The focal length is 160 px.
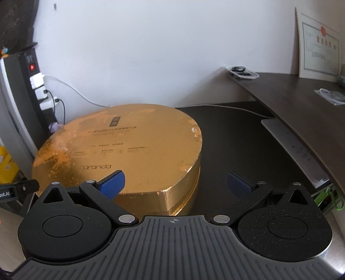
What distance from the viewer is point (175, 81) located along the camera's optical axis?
51.1cm

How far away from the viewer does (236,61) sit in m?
0.476

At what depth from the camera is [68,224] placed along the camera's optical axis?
0.048 metres

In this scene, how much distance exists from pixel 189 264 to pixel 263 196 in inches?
2.24

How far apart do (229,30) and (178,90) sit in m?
0.270

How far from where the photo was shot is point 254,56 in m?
0.463

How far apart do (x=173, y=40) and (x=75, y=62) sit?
345 mm

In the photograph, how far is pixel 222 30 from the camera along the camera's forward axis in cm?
41.3

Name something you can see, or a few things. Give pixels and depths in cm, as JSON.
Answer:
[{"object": "dark desk", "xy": [237, 138], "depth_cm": 44.8}]

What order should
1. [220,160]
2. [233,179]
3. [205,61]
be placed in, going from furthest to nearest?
1. [205,61]
2. [220,160]
3. [233,179]

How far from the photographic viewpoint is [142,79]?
1.634 feet

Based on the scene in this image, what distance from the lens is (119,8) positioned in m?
0.350

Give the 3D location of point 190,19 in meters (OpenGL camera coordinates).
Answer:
(0.039, 0.362, -0.391)

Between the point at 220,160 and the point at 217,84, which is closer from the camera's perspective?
the point at 220,160

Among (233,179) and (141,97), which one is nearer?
(233,179)

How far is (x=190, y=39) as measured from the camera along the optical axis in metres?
0.432

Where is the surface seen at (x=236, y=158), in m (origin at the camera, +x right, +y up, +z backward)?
(0.151, -0.050, -0.387)

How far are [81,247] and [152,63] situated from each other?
0.515m
